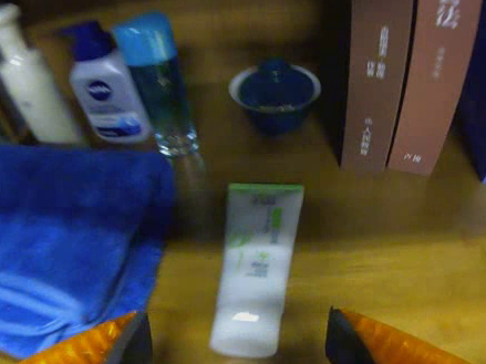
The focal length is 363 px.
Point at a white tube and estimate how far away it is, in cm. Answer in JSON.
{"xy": [257, 269], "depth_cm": 22.1}
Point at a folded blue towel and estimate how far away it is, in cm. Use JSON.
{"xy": [43, 240], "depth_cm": 18.3}
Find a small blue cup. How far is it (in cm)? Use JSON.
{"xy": [276, 94], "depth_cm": 28.9}
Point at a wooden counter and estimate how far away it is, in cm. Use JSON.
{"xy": [452, 263], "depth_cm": 20.4}
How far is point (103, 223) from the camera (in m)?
0.193
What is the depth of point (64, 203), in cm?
20.5
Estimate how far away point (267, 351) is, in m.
0.182
